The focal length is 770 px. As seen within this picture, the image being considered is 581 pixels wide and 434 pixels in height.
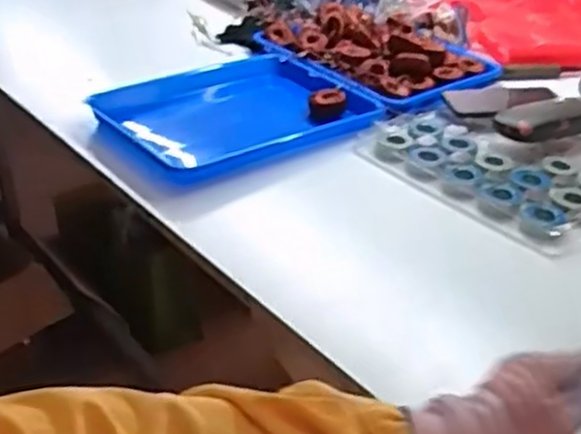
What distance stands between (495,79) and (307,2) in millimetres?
346

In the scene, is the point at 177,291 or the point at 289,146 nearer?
the point at 289,146

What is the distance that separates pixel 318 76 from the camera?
1054mm

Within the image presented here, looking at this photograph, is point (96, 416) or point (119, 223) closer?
point (96, 416)

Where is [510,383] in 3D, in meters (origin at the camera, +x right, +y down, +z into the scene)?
(0.127, 0.096, 0.441)

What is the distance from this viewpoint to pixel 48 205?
1675mm

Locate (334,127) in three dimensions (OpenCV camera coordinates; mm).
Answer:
(54, -111, 941)

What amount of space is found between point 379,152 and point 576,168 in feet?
0.76

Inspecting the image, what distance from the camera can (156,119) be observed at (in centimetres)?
100.7

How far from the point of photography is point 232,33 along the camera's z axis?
122.9 cm

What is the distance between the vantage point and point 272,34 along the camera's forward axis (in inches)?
47.37

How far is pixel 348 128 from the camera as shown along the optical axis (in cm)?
95.3

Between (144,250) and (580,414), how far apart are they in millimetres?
1331

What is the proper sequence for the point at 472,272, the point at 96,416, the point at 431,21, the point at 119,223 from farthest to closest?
the point at 119,223
the point at 431,21
the point at 472,272
the point at 96,416

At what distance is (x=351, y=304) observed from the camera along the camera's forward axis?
842 mm

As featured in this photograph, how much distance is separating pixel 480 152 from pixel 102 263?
41.22 inches

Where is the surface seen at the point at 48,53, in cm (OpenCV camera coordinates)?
(-43.9, -29.6, 139.0)

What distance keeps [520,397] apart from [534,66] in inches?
33.07

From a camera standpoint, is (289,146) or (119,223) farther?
(119,223)

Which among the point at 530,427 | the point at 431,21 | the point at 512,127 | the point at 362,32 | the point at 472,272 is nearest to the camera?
the point at 530,427

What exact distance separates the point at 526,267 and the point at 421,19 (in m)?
0.60

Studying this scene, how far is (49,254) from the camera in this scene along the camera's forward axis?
164.1 centimetres

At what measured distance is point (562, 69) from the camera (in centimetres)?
117.4
